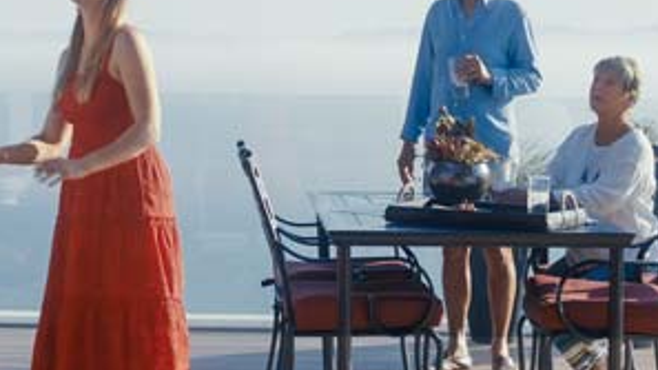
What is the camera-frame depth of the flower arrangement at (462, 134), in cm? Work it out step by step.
Edge pixels: (430, 157), (500, 157)
Real size parallel to the image plane: about 24.2 cm
Size in pixels = 500 - 430 = 70 px
Focal length: about 1960 px
Depth = focal length * real size / size in pixels = 1960 * 24.2 / 70 = 677.6 cm
